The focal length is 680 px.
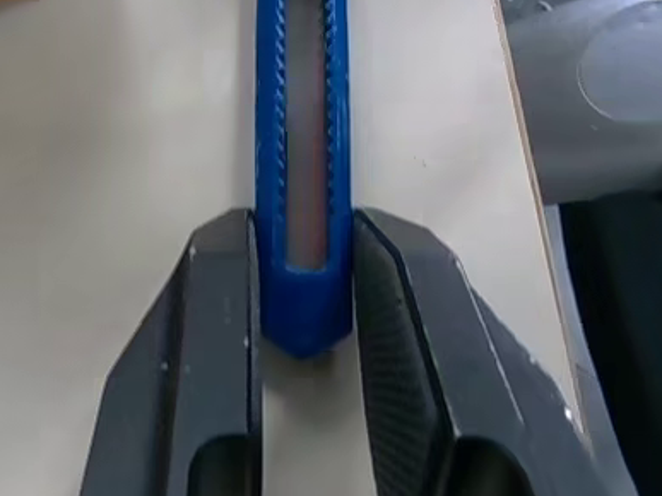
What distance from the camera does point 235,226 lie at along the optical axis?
0.292 ft

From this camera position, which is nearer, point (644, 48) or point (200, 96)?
point (200, 96)

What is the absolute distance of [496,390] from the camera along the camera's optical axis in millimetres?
66

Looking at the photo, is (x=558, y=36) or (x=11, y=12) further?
(x=558, y=36)

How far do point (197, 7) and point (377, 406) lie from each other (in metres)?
0.08

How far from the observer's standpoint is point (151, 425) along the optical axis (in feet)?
0.20

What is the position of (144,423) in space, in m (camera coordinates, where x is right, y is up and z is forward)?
(-0.017, -0.016, 0.062)

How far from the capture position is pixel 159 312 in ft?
0.24

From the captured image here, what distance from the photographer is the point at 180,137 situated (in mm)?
113

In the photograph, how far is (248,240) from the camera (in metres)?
0.08

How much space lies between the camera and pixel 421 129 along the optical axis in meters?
0.12

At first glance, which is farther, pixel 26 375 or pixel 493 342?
pixel 26 375

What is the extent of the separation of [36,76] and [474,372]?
0.09m

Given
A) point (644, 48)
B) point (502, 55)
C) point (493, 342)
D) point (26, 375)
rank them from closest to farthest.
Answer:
point (493, 342) < point (26, 375) < point (502, 55) < point (644, 48)

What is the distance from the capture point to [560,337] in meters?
0.12

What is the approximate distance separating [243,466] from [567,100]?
0.888 ft

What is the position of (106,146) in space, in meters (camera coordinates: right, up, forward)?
(-0.038, 0.017, 0.110)

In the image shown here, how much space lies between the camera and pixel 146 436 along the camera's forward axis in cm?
6.1

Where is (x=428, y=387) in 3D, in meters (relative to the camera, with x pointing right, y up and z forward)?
(0.009, -0.013, 0.066)

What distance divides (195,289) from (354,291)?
0.094 feet

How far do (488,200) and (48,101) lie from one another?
8.0cm

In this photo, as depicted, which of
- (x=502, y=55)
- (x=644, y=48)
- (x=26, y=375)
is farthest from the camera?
(x=644, y=48)
